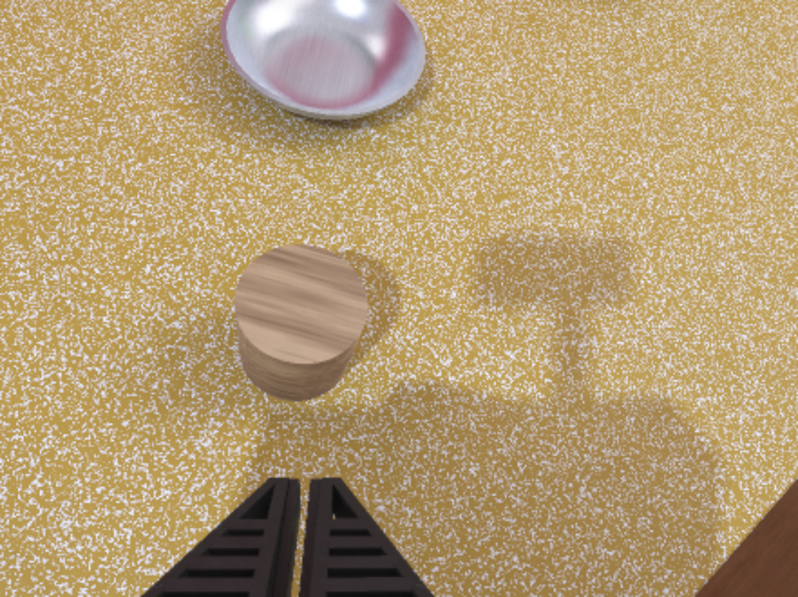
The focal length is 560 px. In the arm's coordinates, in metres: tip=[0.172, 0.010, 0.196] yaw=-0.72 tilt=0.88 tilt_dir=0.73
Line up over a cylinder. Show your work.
Cylinder: pixel (299, 321)
Spot straight below the gripper: (287, 529)
Error right in the image ≈ -0.001 m
Error up in the image ≈ 0.065 m
Image right, in the arm's axes = (cos(yaw), sin(yaw)) = (cos(-0.72), sin(-0.72)) = (0.752, -0.659)
Image up, in the arm's axes = (-sin(yaw), cos(yaw)) = (0.659, 0.752)
Move = error right · image right + error up · image up = -0.001 · (0.752, -0.659) + 0.065 · (0.659, 0.752) = (0.042, 0.050) m
Goal = tip + move = (0.172, 0.010) + (0.042, 0.050) = (0.214, 0.060) m
Length of the move = √(0.042² + 0.050²) = 0.065 m
Lined up before the move (within 0.02 m)? 0.065 ≥ 0.02, so no
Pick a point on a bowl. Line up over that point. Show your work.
Bowl: pixel (323, 42)
Spot straight below the gripper: (287, 529)
Error right in the image ≈ 0.007 m
Error up in the image ≈ 0.252 m
Image right, in the arm's axes = (cos(yaw), sin(yaw)) = (cos(-0.72), sin(-0.72)) = (0.752, -0.659)
Image up, in the arm's axes = (-sin(yaw), cos(yaw)) = (0.659, 0.752)
Move = error right · image right + error up · image up = 0.007 · (0.752, -0.659) + 0.252 · (0.659, 0.752) = (0.171, 0.185) m
Goal = tip + move = (0.172, 0.010) + (0.171, 0.185) = (0.343, 0.195) m
Length of the move = √(0.171² + 0.185²) = 0.252 m
Lined up before the move (within 0.02 m)? 0.252 ≥ 0.02, so no
